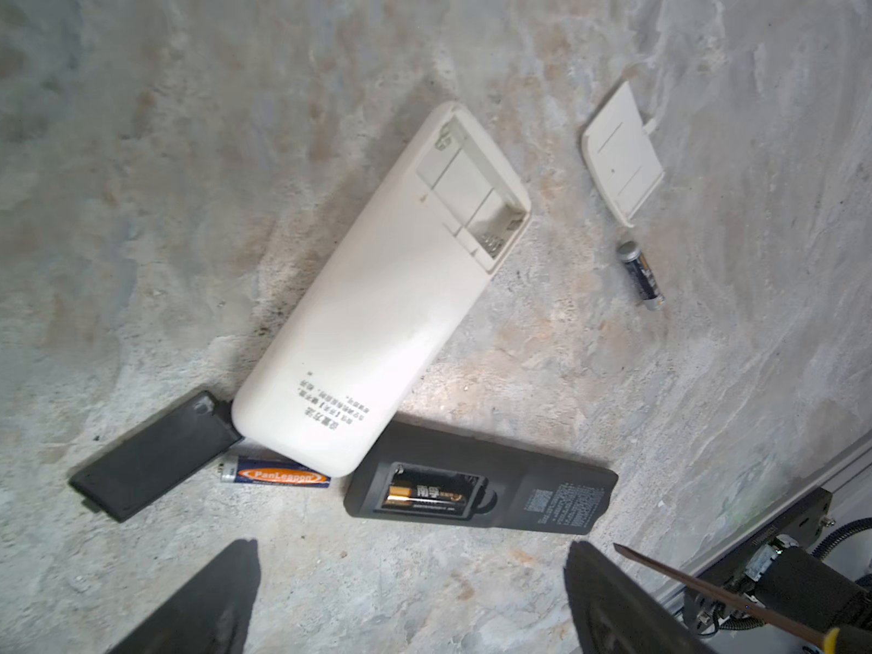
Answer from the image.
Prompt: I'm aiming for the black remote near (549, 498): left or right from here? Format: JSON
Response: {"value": "right"}

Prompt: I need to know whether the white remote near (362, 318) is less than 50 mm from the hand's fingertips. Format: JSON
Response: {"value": false}

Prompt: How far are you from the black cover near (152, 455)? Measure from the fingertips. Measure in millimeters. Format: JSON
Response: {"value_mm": 104}

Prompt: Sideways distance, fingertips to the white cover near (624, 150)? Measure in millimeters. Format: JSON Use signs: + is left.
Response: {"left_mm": -99}

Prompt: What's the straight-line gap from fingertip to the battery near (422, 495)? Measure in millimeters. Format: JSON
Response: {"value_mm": 75}

